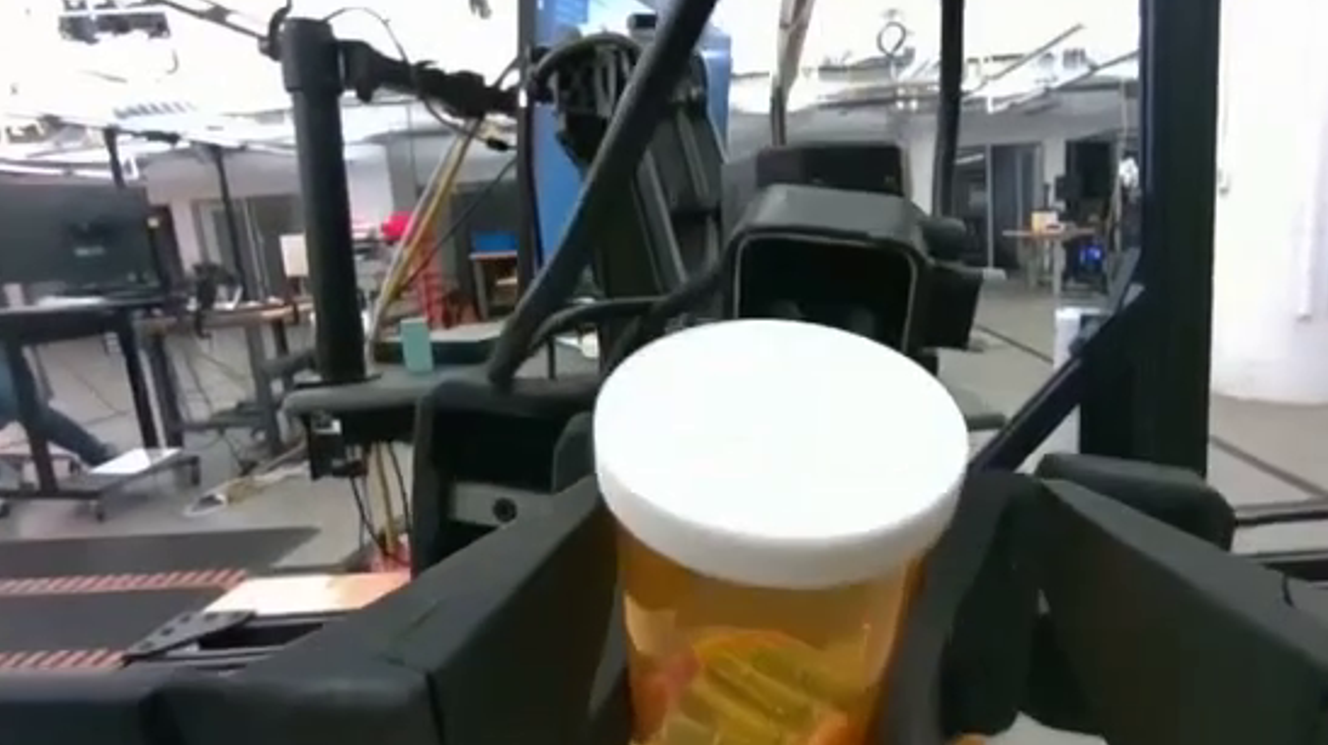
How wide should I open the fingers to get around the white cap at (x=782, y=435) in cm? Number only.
4.1
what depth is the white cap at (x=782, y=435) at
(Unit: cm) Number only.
9.0
